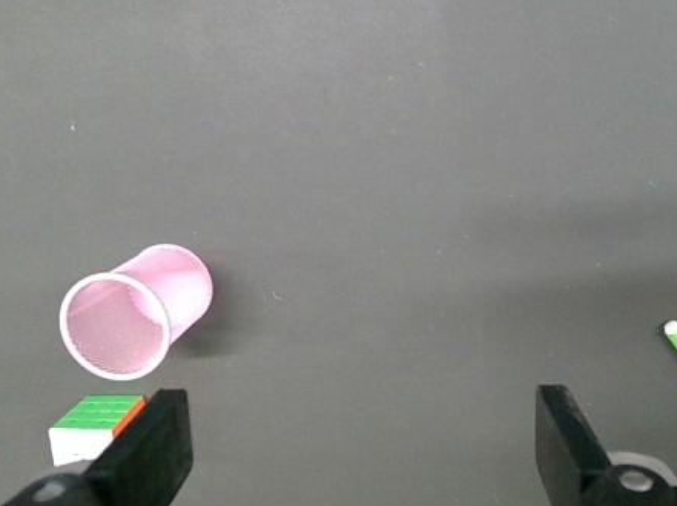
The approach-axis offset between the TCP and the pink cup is 352 mm.
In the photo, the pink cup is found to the left of the gripper.
